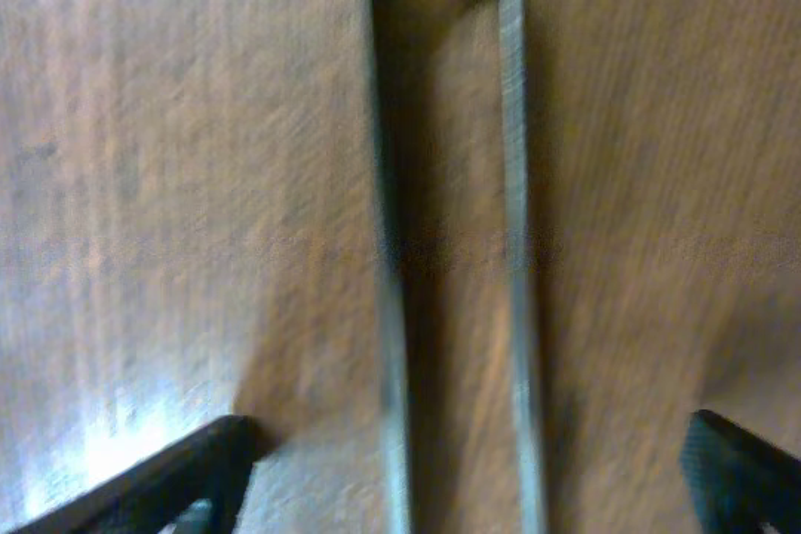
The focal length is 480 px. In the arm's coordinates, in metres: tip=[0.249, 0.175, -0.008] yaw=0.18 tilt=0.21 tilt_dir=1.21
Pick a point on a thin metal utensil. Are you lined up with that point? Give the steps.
Thin metal utensil: pixel (525, 386)
Going straight down, the gripper lands at: (462, 419)
Gap right in the image: about 0.013 m
Gap up in the image: about 0.008 m
Image right, in the arm's axes = (cos(yaw), sin(yaw)) = (cos(0.18), sin(0.18)) = (0.984, 0.179)
Image up, in the arm's axes = (-sin(yaw), cos(yaw)) = (-0.179, 0.984)
Move = gap right * image right + gap up * image up = 0.013 * (0.984, 0.179) + 0.008 * (-0.179, 0.984) = (0.011, 0.010) m
Target = tip + move = (0.249, 0.175) + (0.011, 0.010) = (0.260, 0.185) m
Length of the move = sqrt(0.011^2 + 0.010^2) = 0.015 m
Lined up (within 0.02 m)? 0.015 < 0.02, so yes
